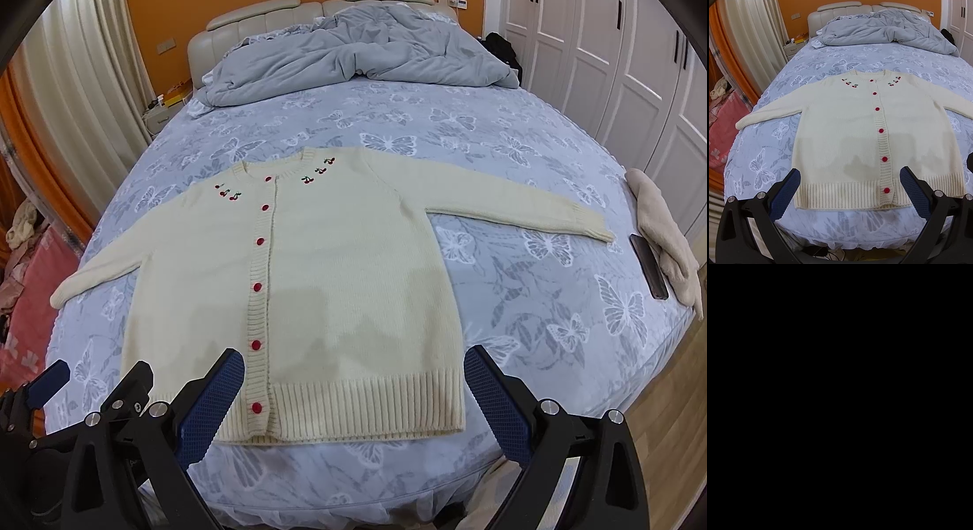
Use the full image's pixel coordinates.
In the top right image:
Of point (890, 168) and the bed @ (870, 55), which is a longer way from the camera? Reply in plain English.
=> The bed @ (870, 55) is more distant.
Based on this photo, what's the distance between point (890, 168) and the bed @ (870, 55)? In millimeters, please. No need to be exact. Reply in plain English.
=> Roughly 706 mm in a straight line.
What's the camera's distance to point (836, 192)? In millimeters, please. No need to be exact. Reply in plain English.
=> It's about 266 mm away.
quick check: point (862, 180) or point (947, 65) closer to cam? Reply in plain English.
=> Point (862, 180) is in front.
Is point (923, 143) farther from the camera than point (817, 225), or is it the other way around? Reply in plain English.
=> Probably point (923, 143).
What distance is point (956, 143) from the camera at? In millimeters, please. No need to be exact. Reply in plain English.
=> Around 250 mm.
